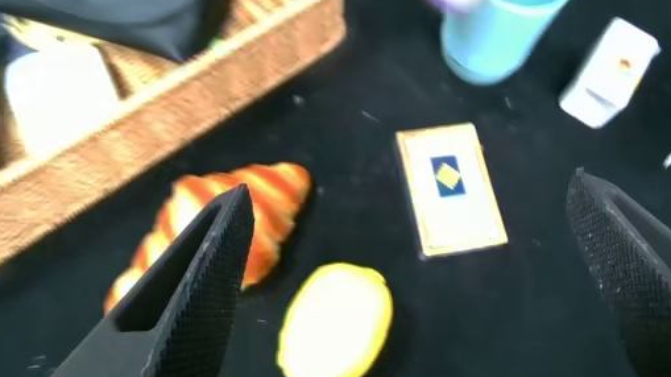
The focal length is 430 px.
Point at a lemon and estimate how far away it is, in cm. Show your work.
Pixel: (338, 319)
Edge pixels: (286, 313), (382, 345)
Apparent span = sqrt((382 - 286)^2 + (345 - 313)^2) = 101 px
Physical span: about 5.9 cm
Depth = focal length * physical span / apparent span = 430 * 5.9 / 101 = 25.1 cm
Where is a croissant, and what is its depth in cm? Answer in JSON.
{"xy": [276, 182], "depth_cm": 29.0}
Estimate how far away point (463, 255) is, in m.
0.315
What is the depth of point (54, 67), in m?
0.306
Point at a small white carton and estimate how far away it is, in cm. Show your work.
Pixel: (596, 96)
Edge pixels: (580, 121), (640, 31)
Apparent span = sqrt((640 - 580)^2 + (121 - 31)^2) = 108 px
Physical span: about 8.8 cm
Depth = focal length * physical span / apparent span = 430 * 8.8 / 108 = 35.0 cm
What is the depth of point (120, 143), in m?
0.276
